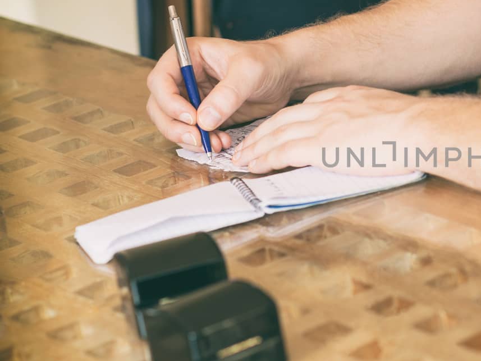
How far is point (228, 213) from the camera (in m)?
1.541
